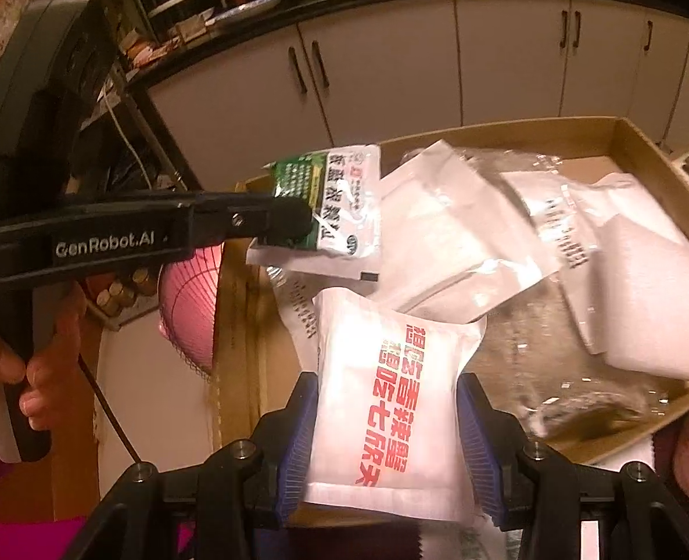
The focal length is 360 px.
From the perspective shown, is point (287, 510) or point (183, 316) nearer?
point (287, 510)

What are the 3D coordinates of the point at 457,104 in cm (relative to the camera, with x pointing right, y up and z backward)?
(31.1, 50.6, -89.7)

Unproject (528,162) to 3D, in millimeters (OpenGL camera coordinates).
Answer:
(113, 75, -192)

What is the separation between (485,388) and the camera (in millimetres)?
127

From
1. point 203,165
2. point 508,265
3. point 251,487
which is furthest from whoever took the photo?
point 203,165

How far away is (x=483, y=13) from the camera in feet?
2.214

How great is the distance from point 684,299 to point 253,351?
0.223m

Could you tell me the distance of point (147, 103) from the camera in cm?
70.5

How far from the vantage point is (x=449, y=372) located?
115 millimetres

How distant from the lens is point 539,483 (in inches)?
2.34

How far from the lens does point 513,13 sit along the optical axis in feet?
2.211

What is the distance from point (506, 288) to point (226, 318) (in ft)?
0.434

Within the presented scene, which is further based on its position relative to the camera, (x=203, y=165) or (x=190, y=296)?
(x=203, y=165)

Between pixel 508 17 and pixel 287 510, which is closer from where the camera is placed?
pixel 287 510

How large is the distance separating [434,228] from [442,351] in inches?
2.90

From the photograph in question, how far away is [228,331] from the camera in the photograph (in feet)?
0.548

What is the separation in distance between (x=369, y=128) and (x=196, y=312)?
674 mm

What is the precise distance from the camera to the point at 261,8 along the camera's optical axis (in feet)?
2.164

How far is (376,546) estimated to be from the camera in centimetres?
12.4

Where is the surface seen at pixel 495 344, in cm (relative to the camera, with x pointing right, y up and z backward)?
(6.2, -2.6, -13.6)

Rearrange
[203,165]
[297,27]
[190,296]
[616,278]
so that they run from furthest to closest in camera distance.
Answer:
[203,165]
[297,27]
[190,296]
[616,278]

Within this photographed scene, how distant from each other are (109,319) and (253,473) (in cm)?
150.2

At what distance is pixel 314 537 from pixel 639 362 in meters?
0.159
